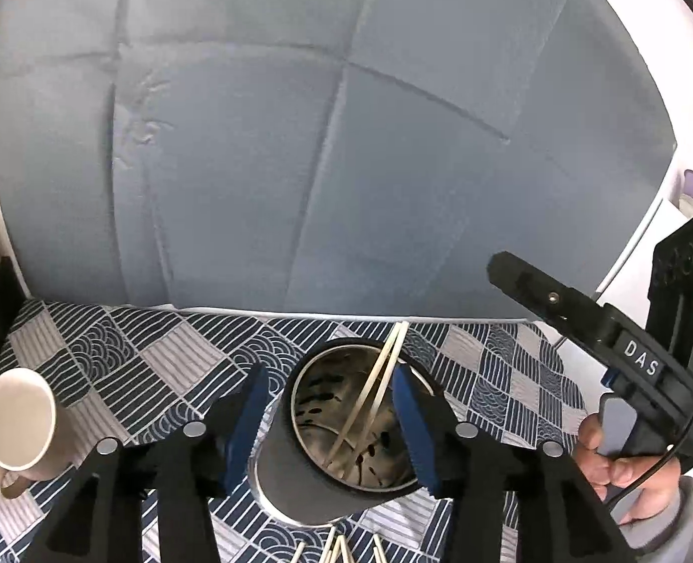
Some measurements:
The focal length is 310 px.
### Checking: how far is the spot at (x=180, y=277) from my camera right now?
roughly 32.1 centimeters

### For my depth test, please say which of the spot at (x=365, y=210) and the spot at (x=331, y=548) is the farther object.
the spot at (x=365, y=210)

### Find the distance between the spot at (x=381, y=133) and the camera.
roughly 26.3 centimeters

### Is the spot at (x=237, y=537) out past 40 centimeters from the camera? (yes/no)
no

